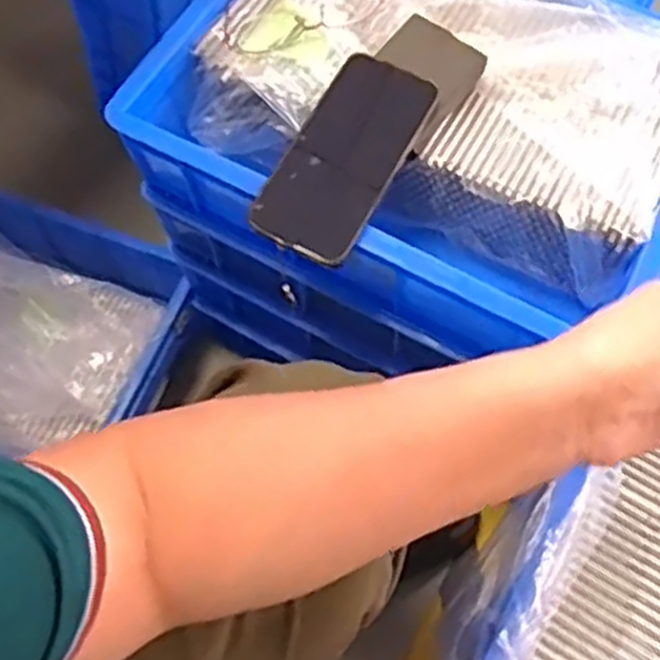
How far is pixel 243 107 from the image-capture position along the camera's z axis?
0.647 m

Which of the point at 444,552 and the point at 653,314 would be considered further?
the point at 444,552

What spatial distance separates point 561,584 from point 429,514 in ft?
1.184

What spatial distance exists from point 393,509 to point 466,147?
329mm

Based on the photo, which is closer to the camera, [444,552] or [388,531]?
[388,531]

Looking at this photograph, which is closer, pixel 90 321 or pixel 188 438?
pixel 188 438

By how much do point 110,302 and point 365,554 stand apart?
0.545 m

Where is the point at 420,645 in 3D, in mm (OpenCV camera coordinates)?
(91, 306, 851)

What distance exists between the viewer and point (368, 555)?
0.393 m

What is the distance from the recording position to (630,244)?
1.824ft

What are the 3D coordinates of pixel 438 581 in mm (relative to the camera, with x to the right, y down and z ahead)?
(111, 249, 860)

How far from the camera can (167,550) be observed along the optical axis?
0.355 meters

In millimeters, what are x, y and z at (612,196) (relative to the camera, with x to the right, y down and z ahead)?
(203, -96, 567)

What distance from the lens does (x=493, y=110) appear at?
0.611 meters

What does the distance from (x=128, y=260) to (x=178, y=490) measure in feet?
1.822

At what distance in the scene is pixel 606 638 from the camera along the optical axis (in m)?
0.678

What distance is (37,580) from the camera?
30.9cm

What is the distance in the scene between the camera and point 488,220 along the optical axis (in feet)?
2.044

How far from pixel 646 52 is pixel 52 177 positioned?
818 mm

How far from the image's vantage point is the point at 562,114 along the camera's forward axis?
60.2 cm

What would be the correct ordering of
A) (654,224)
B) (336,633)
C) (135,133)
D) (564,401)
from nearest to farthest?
(564,401)
(336,633)
(654,224)
(135,133)

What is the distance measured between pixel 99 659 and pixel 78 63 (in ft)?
2.855

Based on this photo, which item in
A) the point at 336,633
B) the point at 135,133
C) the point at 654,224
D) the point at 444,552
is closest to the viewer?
the point at 336,633
